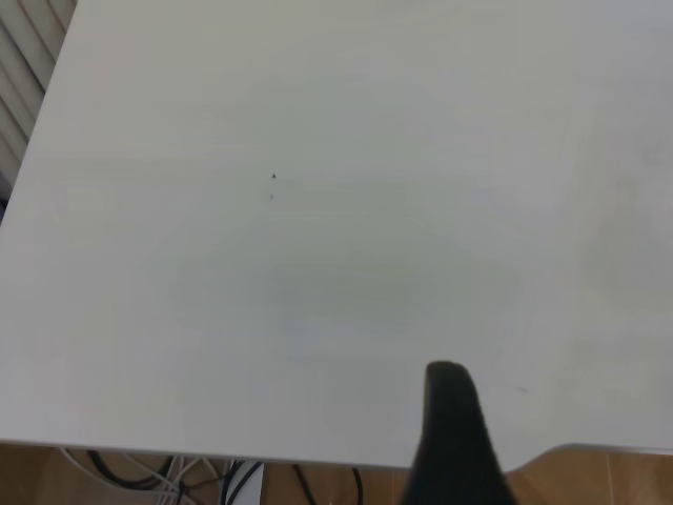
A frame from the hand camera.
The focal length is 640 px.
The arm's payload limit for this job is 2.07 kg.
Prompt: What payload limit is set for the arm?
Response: 2.07 kg

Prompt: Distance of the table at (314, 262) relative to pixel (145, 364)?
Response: Approximately 154 millimeters.

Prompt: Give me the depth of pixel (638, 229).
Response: Approximately 537 millimeters.

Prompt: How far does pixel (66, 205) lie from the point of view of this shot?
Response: Approximately 561 millimeters.

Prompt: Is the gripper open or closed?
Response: I can't tell, because only one dark, blurry finger-like part is visible at the bottom edge.

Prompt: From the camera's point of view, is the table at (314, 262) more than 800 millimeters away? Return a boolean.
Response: False

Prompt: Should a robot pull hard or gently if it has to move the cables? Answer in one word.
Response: Gently

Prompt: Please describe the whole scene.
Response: A pale, mostly empty surface fills most of the view, with a couple of tiny dark specks on it. A dark, blurry shape reaches in from the bottom edge. Black and white cables lie on a brown floor past the near edge, and a ribbed light-coloured surface shows in the top left corner.

